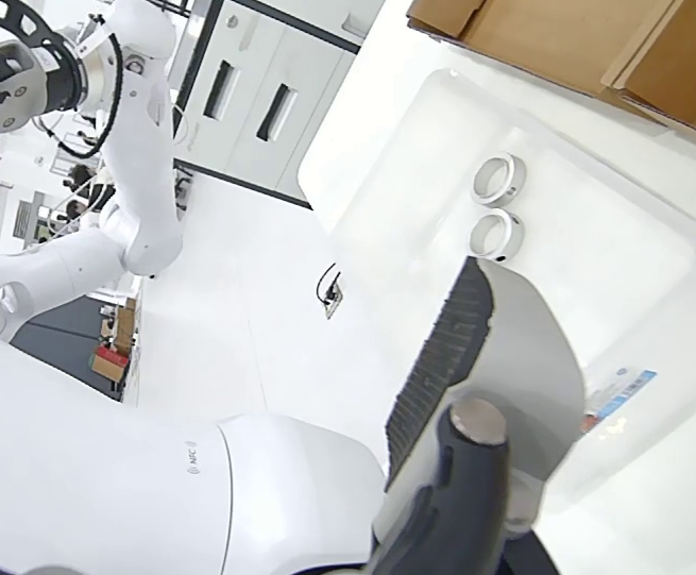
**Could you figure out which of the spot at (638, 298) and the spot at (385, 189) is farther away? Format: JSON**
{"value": "spot at (385, 189)"}

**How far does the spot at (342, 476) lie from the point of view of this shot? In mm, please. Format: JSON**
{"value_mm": 544}

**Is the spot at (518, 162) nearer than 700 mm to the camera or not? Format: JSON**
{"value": true}

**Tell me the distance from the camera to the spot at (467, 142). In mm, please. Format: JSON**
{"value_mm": 563}

